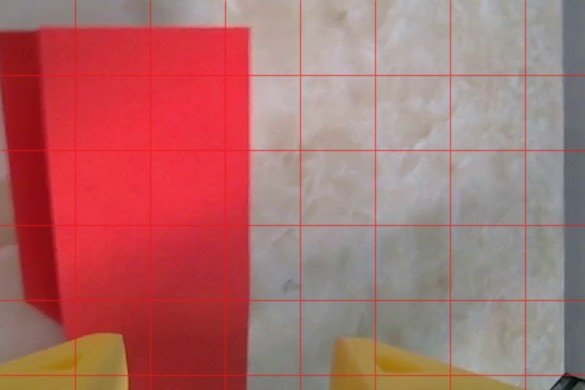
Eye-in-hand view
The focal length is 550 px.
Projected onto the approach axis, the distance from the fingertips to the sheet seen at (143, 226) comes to 8.2 cm.
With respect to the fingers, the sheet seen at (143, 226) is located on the left.
